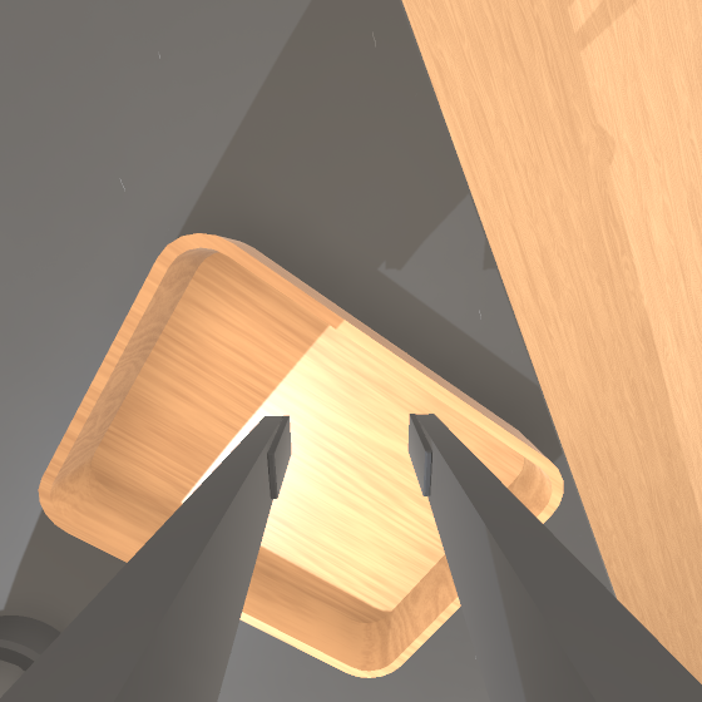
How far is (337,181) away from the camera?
0.610ft

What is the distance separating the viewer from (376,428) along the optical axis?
22.1cm

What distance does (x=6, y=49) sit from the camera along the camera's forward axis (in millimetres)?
171

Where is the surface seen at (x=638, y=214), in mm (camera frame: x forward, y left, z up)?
(772, -686, 324)

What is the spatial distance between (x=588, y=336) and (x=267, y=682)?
3.117 feet

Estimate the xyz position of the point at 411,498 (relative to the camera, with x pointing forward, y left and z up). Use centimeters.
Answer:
(23.4, -4.4, -10.6)

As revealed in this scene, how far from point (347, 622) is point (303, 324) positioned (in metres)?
0.241

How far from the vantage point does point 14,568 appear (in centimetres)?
25.4

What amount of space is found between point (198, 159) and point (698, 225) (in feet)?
3.653

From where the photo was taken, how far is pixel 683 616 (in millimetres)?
1077

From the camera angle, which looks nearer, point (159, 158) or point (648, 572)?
point (159, 158)

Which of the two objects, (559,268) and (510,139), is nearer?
(510,139)

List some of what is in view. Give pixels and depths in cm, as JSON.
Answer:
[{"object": "tray", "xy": [345, 473], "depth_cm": 22.9}]

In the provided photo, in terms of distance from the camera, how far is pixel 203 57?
0.171 metres

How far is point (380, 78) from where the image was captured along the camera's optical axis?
17.3cm

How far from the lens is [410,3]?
0.672 m

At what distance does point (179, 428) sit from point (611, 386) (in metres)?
1.054

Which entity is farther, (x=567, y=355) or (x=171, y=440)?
(x=567, y=355)
